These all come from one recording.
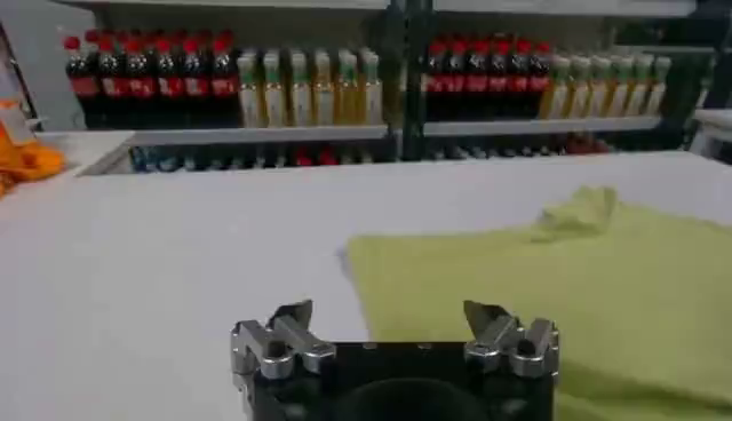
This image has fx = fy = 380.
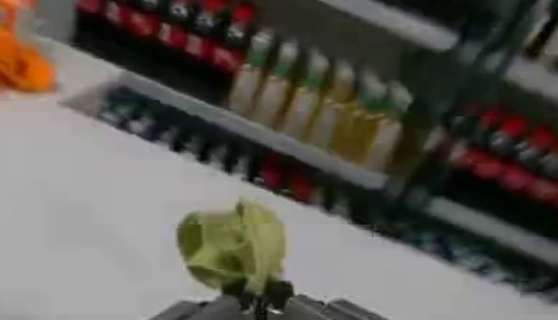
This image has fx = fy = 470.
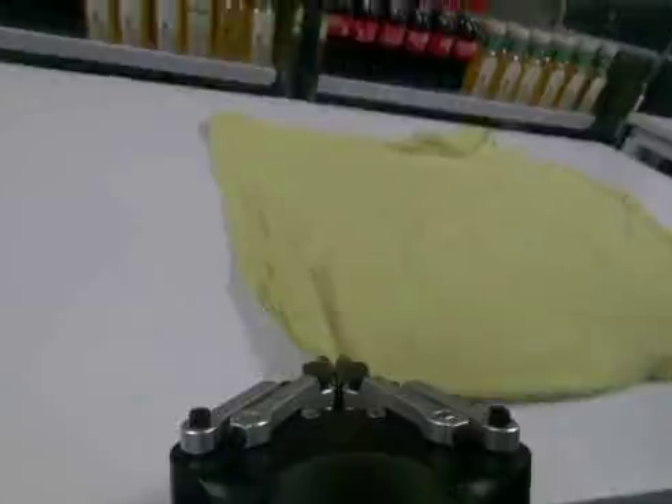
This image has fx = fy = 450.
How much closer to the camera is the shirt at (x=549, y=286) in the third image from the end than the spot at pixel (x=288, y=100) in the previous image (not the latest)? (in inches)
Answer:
30.3 in.
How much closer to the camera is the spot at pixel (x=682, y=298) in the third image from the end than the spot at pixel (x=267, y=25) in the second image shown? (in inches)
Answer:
38.4 in.
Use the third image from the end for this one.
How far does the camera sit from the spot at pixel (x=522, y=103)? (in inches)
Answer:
48.6 in.
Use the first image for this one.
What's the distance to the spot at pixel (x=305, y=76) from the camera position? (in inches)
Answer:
43.0 in.
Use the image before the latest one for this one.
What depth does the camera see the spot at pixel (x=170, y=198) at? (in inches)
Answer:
20.4 in.
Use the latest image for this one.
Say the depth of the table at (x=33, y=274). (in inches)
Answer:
9.9 in.
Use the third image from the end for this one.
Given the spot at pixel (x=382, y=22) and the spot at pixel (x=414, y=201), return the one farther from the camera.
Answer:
The spot at pixel (x=382, y=22).
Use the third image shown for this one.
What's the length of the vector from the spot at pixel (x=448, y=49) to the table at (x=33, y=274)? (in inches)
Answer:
47.0 in.
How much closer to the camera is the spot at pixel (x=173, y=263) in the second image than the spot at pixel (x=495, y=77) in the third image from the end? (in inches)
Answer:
29.8 in.
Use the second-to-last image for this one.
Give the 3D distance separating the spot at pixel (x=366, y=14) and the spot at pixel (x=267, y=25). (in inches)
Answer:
13.9 in.
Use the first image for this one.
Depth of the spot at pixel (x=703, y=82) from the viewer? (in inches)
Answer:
46.6 in.
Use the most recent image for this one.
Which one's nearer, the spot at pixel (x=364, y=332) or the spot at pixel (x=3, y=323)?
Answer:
The spot at pixel (x=3, y=323).
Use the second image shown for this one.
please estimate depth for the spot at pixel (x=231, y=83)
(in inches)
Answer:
44.9 in.
